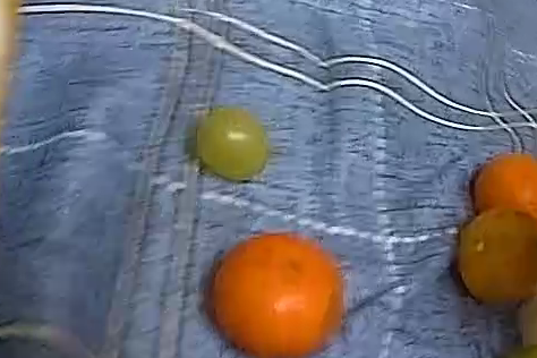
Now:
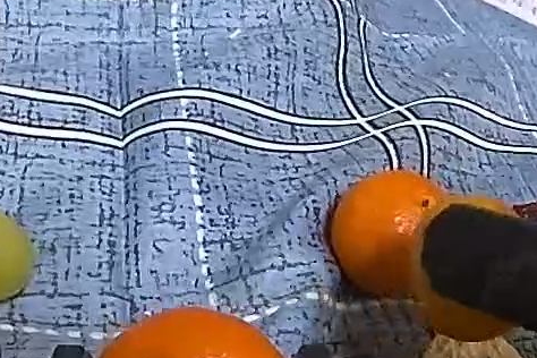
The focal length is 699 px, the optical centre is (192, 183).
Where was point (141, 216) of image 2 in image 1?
[339, 145]
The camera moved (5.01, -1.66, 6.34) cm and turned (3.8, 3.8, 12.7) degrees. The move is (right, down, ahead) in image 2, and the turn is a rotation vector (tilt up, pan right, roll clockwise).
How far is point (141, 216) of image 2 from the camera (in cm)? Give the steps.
Match in image 1: (339, 145)
Lens distortion: small
Without the rotation = (339, 145) rotated by (-3.8, -3.8, -12.7) degrees = (285, 165)
Shift in x = 285 - 141 = 144 px
Pixels from centre = 285 - 192 = 93 px
Depth = (focal length * move right - pixels from centre * move ahead) / shift = (699 * 5.01 - 93 * 6.34) / 144 = (3501.99 - 589.62) / 144 = 2912.37 / 144 = 20.2 cm
